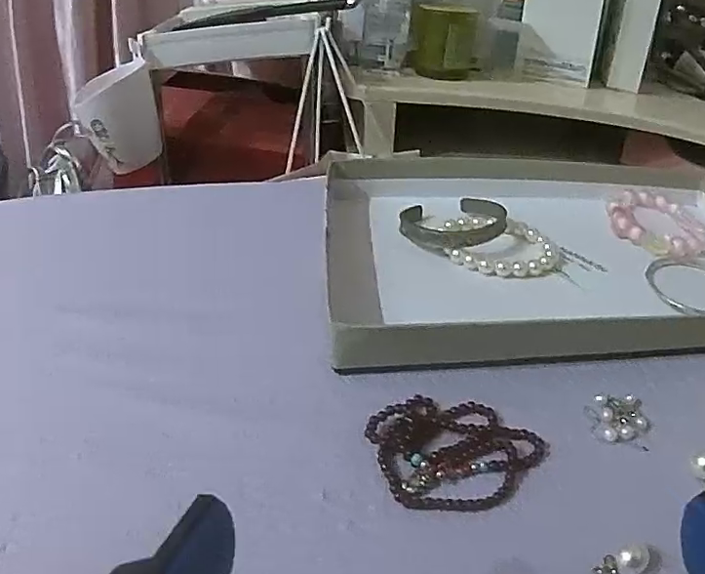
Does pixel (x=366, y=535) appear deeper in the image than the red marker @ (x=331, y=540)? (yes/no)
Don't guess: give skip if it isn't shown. skip
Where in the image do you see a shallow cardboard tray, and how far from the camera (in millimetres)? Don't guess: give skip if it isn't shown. (x=356, y=331), 255 mm
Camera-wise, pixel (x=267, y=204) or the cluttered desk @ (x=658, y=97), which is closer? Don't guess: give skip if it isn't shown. pixel (x=267, y=204)
